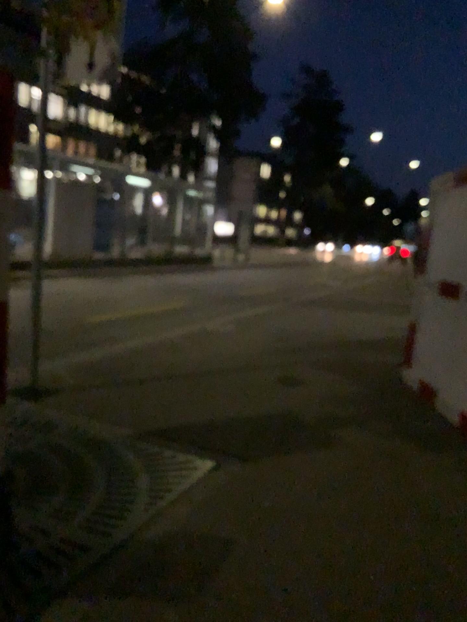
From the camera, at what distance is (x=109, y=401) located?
409 centimetres

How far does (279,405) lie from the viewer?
4379mm

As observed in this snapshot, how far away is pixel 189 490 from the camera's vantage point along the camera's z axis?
9.30 feet

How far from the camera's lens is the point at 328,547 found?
240cm

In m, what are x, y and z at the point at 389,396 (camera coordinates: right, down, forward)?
(1.46, 0.86, 4.93)

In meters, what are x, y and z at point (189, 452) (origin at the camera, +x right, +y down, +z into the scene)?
(-0.27, 0.93, 3.32)

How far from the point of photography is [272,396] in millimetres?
4648

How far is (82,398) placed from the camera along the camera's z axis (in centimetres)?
408

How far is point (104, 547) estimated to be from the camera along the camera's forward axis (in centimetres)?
228

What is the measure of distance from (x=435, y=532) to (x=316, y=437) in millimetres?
1203

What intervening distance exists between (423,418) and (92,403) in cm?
267

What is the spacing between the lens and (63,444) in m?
3.21

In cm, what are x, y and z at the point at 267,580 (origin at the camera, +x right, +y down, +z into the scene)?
(14, 111, 213)

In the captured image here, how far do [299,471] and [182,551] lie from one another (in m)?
1.09

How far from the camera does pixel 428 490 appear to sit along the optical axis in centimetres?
304

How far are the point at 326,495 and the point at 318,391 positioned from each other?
208 cm
